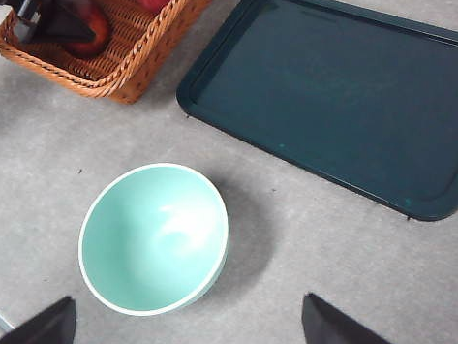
Q: If a perception system reported the plum's side relative to the gripper in the camera view with left and right swapped by a bug, which side would it report, right or left?
A: right
Q: From the wrist camera's view, on which side of the gripper, right or left, could another object sit without sharing the plum's side?
A: right
Q: Compared with panning left, does panning the camera right carry more or less chance of the dark flat tray at (x=337, y=89) blocking the middle of the view?
A: more
